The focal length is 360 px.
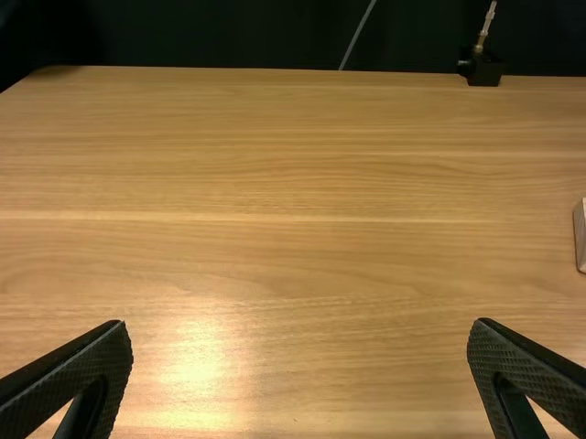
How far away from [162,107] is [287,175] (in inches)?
8.68

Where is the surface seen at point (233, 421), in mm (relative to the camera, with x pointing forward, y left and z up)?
(191, 33, -110)

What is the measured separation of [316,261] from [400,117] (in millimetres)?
270

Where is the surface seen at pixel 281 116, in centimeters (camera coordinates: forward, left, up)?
(45.2, 1.8, 12.8)

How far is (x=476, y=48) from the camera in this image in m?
0.551

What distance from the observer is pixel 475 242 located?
0.969 feet

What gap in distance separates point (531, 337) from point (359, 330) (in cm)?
11.3

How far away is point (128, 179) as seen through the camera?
1.144ft

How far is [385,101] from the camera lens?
0.492 meters

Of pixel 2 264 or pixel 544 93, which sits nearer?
pixel 2 264

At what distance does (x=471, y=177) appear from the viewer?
0.363 metres

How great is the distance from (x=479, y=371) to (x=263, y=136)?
369 mm

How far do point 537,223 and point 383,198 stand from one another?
13.7 centimetres

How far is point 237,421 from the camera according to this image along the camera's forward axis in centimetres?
19.1

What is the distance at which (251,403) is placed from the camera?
0.651ft

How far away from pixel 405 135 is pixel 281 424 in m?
0.340

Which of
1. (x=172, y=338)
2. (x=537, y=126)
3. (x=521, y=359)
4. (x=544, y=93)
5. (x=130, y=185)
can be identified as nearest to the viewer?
(x=521, y=359)

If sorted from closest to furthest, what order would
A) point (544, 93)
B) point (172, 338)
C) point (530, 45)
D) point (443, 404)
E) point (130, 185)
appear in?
point (443, 404), point (172, 338), point (130, 185), point (544, 93), point (530, 45)

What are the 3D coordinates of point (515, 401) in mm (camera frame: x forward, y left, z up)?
(66, -41, -34)

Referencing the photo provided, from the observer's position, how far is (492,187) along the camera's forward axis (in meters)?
0.352

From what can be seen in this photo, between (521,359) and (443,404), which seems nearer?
(521,359)

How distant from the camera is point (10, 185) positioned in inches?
13.32
